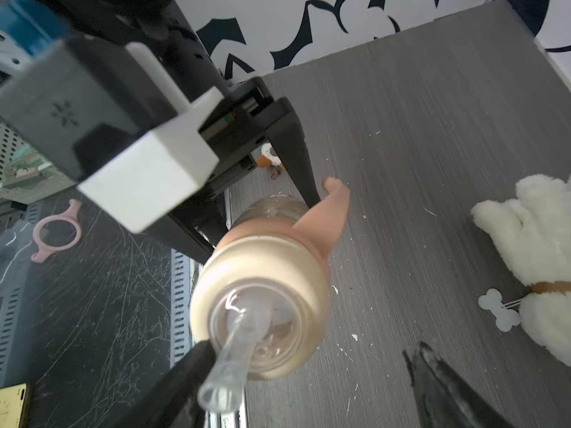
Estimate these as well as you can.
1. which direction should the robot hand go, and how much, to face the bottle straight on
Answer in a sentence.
For the TCP to aim directly at the bottle, the required in-plane correction is 23 mm left and 19 mm up.
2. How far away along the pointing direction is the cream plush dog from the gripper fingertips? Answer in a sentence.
In the pointing direction, the distance still to close between the jaws and the cream plush dog is 195 mm.
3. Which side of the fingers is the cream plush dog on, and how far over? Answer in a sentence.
I need to move sideways to line up with the cream plush dog, and the move is 289 mm right.
